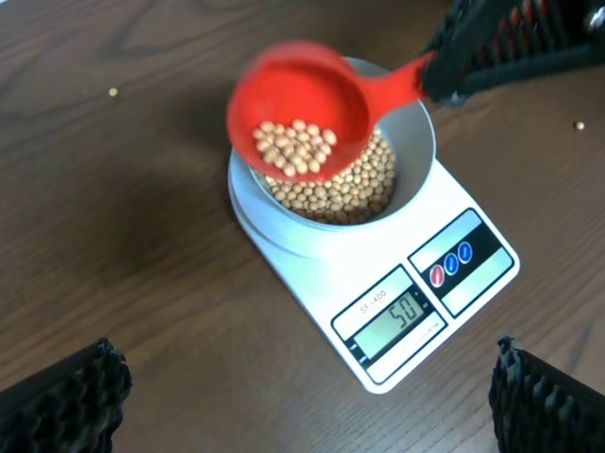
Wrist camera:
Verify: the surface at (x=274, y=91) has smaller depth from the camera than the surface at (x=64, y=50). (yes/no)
yes

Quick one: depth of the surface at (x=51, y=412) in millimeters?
75 millimeters

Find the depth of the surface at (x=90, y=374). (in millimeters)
88 millimeters

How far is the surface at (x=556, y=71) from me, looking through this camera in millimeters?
157 millimeters

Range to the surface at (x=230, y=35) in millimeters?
374 millimeters

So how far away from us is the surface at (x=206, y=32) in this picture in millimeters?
374 millimeters

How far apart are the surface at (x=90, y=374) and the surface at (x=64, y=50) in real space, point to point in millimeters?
369 millimeters

